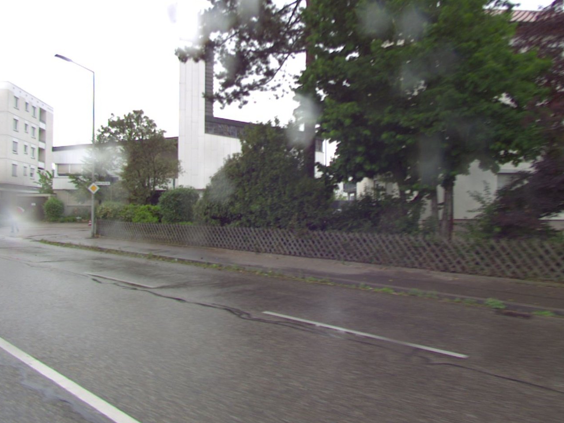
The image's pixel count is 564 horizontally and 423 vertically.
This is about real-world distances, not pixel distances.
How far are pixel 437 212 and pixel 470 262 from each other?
76.5 inches

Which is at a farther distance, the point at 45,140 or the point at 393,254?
the point at 45,140

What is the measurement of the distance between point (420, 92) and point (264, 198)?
577 centimetres

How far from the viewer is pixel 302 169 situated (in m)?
12.9

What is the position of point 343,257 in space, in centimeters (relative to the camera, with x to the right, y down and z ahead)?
(166, 120, 1203)

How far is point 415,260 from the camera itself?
1076 centimetres

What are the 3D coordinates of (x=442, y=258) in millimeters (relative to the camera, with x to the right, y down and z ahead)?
(3674, 1032, 10342)

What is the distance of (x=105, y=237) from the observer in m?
20.9

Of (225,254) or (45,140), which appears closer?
(225,254)

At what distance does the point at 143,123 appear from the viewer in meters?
23.1

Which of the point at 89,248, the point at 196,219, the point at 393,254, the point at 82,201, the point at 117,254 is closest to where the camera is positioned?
the point at 393,254

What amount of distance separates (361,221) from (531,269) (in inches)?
183

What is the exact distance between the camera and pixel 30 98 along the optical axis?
57.4 metres

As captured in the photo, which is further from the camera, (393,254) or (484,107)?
(393,254)

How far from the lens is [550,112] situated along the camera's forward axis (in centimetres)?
1013

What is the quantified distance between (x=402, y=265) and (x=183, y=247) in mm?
8758

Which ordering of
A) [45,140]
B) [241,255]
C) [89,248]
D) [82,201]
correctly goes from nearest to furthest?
[241,255] → [89,248] → [82,201] → [45,140]

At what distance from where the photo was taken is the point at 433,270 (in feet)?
34.3

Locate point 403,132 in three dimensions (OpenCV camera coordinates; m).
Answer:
(3.05, -1.93, 11.17)

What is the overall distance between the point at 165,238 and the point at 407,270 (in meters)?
10.9

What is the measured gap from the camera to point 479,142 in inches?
401

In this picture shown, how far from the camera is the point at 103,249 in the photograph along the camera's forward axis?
55.2 feet

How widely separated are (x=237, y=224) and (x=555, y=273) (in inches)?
365
